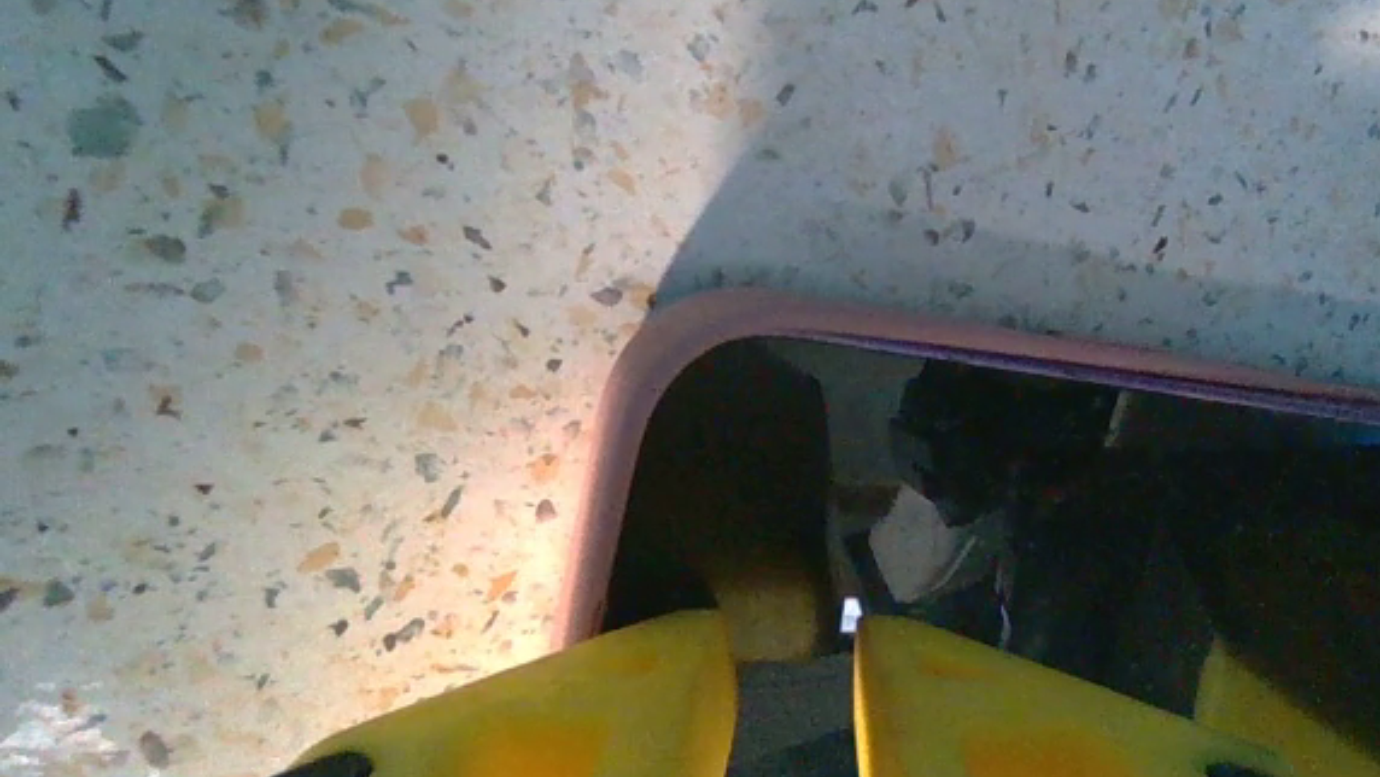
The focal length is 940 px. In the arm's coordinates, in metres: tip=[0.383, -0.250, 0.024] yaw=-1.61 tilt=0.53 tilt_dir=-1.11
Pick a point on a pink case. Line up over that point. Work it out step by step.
Pink case: pixel (604, 466)
Where the gripper would land: (770, 647)
Gap right in the picture ≈ -0.016 m
Gap up in the picture ≈ 0.022 m
Picture right, in the arm's axes = (cos(yaw), sin(yaw)) = (cos(-1.61), sin(-1.61)) = (-0.039, -0.999)
Picture up, in the arm's axes = (-sin(yaw), cos(yaw)) = (0.999, -0.039)
Move = gap right × picture right + gap up × picture up = -0.016 × (-0.039, -0.999) + 0.022 × (0.999, -0.039) = (0.023, 0.015) m
Target = tip + move = (0.383, -0.250) + (0.023, 0.015) = (0.406, -0.235) m
Distance to move = √(0.023² + 0.015²) = 0.027 m
Lined up already (within 0.02 m)? 0.027 ≥ 0.02, so no
